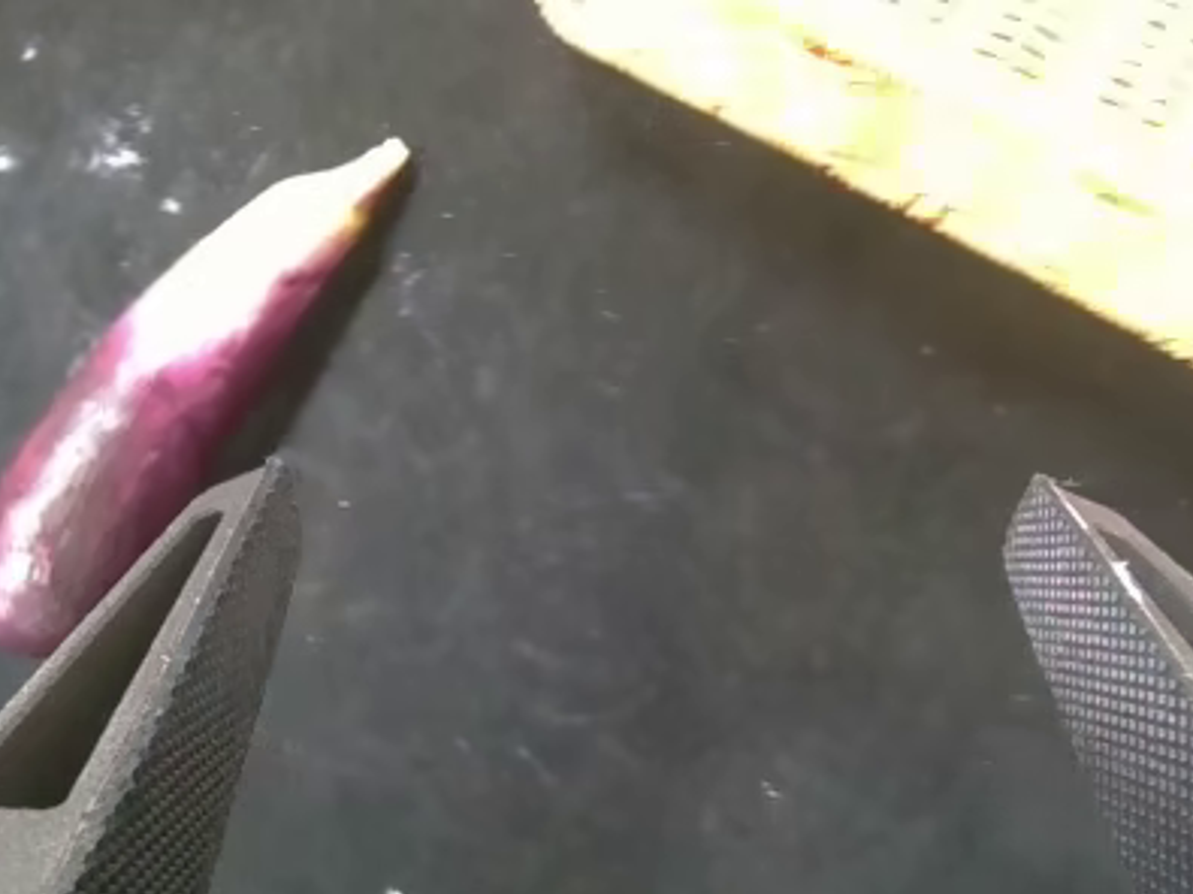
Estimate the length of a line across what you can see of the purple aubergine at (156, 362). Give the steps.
Physical size ≈ 4.2 cm
Edges: (108, 326), (237, 422)
Size in the image = √((237 - 108)² + (422 - 326)²) = 161 px
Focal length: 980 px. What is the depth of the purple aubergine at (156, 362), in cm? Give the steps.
Depth = focal length · physical size / size in the image = 980 · 4.2 / 161 = 25.6 cm
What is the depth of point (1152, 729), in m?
0.097
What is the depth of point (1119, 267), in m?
0.205
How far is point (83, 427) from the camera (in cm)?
25.9
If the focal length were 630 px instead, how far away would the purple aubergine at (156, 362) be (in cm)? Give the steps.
Depth = focal length · physical size / size in the image = 630 · 4.2 / 161 = 16.4 cm
